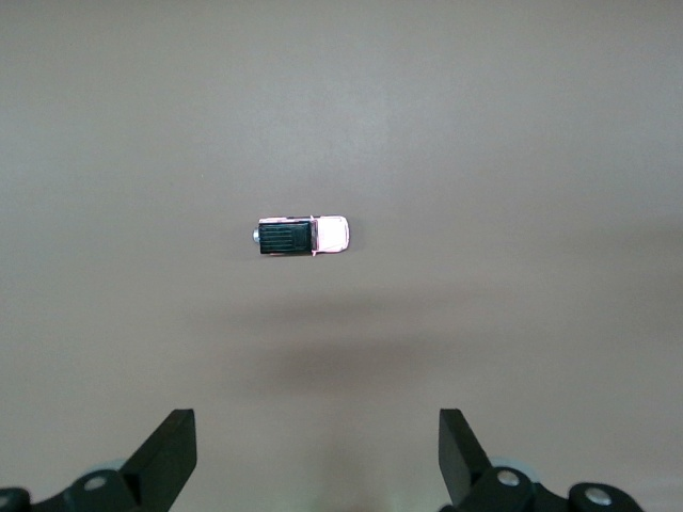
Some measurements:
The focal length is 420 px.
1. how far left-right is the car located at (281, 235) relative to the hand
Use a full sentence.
The lateral shift required before the jaws line up with the car located at (281, 235) is 7.7 cm left.
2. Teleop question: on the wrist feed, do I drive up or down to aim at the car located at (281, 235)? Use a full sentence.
Per the wrist feed, pointing the jaws at the car located at (281, 235) needs a move up.
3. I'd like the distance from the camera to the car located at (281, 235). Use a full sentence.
The camera is separated from the car located at (281, 235) by 56.4 cm.
